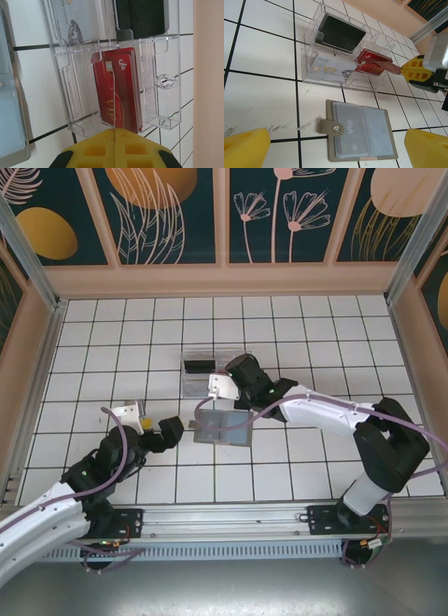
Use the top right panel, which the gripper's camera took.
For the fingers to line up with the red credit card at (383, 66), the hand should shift 10 cm to the right.
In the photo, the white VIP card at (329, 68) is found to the left of the gripper.
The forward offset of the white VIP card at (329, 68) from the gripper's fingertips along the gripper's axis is 17 cm.
